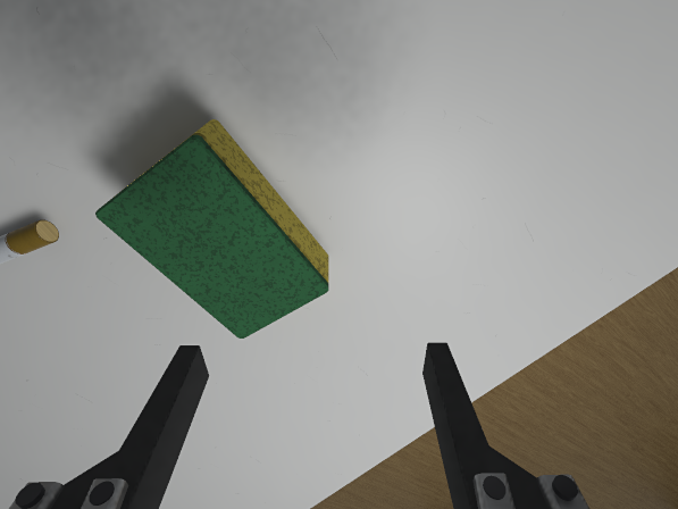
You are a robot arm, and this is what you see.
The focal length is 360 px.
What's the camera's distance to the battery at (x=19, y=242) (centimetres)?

21.2 centimetres

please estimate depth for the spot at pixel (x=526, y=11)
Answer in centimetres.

17.0 centimetres

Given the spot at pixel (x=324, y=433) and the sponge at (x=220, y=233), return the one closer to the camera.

the sponge at (x=220, y=233)

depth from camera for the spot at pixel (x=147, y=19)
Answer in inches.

6.7 inches

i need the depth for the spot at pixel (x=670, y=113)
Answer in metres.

0.195 metres

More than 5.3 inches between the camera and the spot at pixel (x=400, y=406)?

yep

